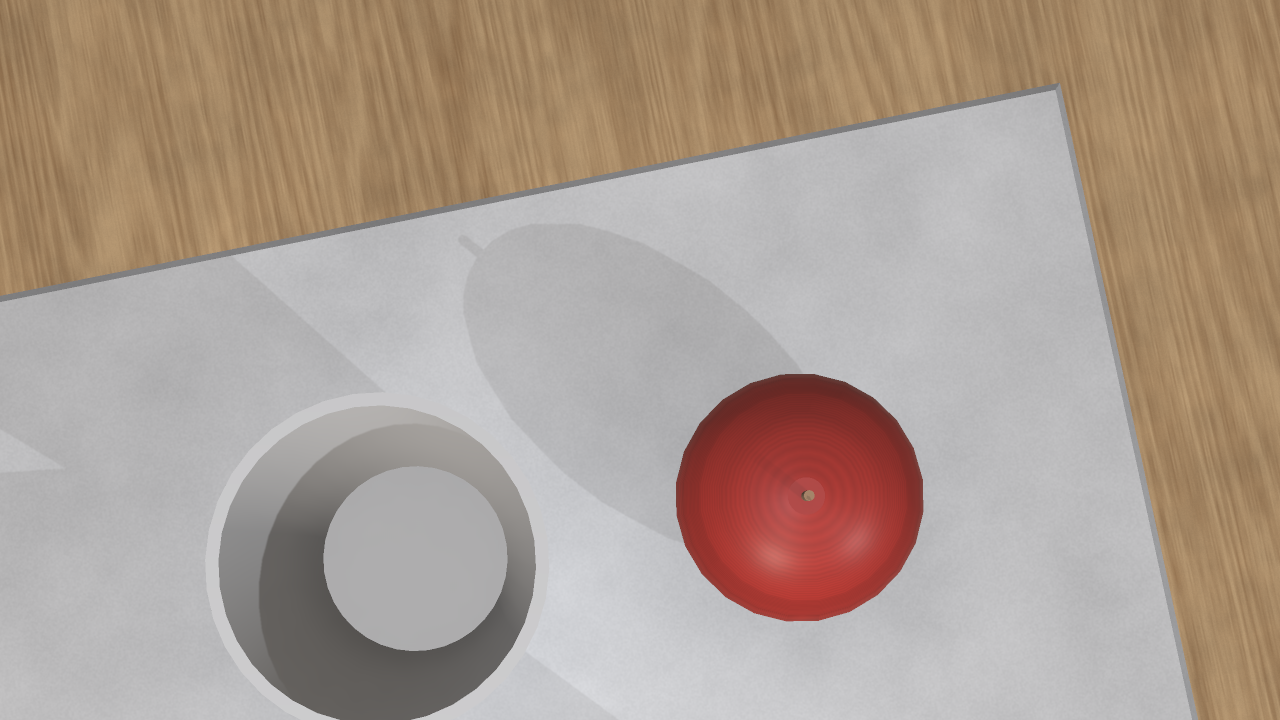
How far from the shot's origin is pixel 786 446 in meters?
0.57

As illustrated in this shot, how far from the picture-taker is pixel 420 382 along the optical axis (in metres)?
0.63

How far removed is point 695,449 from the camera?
0.58m

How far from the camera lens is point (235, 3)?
4.821 feet

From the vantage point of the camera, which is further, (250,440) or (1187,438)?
(1187,438)

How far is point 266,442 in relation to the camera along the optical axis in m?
0.53

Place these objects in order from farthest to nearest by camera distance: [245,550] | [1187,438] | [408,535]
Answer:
[1187,438] → [408,535] → [245,550]

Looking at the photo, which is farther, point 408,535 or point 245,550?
point 408,535

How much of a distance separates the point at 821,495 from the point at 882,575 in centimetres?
2.9

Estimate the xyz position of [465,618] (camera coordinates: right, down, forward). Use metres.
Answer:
(-0.046, 0.068, 0.617)

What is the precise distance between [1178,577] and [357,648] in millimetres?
934

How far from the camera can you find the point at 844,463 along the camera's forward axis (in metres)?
0.57

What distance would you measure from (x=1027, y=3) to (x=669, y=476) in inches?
35.88

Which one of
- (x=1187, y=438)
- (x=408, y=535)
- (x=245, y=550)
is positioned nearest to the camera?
(x=245, y=550)

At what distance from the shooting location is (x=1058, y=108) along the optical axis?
0.63 metres

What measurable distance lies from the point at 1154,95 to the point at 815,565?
3.153 feet

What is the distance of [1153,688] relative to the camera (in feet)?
2.03

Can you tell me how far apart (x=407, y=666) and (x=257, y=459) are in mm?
88

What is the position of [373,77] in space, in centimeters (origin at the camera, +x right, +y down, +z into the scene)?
(-16.6, -17.6, 146.6)

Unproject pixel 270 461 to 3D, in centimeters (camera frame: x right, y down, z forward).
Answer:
(-8.5, 2.3, 54.1)

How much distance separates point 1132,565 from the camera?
62.2cm

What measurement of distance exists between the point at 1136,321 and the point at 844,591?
3.016 feet
